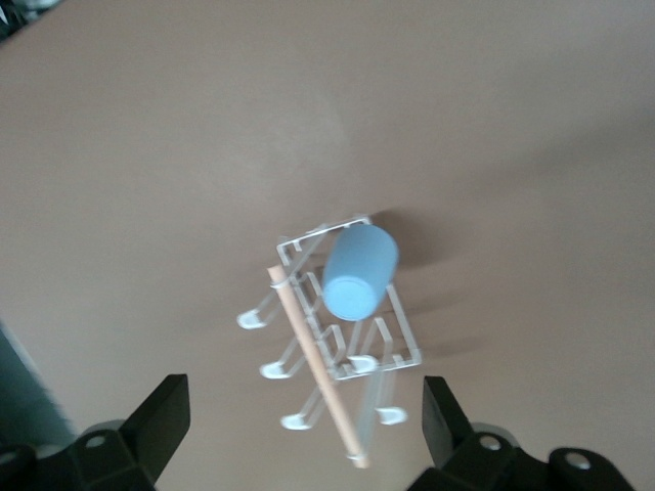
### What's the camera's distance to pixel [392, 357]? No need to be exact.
0.59 m

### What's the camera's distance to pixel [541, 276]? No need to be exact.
0.50 m

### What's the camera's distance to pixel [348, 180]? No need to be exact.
0.52 m

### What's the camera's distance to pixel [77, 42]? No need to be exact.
0.54 m

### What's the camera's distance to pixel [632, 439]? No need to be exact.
0.54 m

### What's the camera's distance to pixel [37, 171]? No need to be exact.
0.63 m

